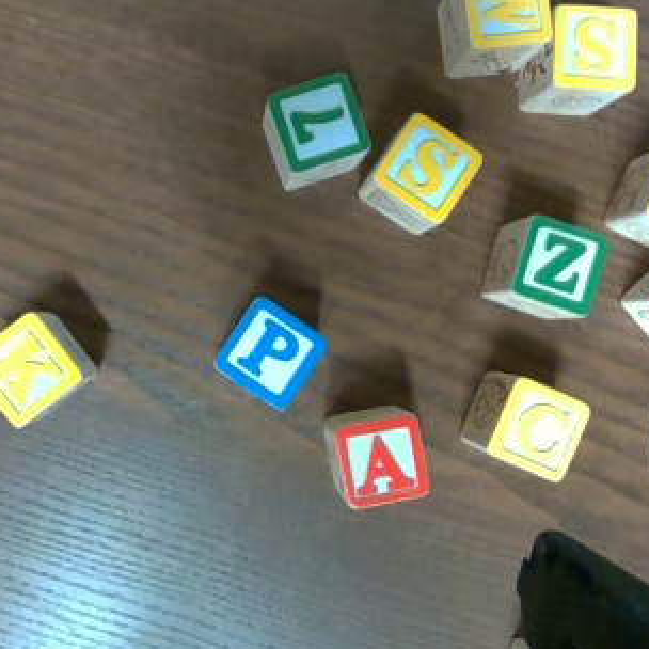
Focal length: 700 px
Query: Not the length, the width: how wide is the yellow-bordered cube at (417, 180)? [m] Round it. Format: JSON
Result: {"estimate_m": 0.03}
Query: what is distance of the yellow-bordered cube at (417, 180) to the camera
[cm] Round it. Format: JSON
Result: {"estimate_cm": 24}
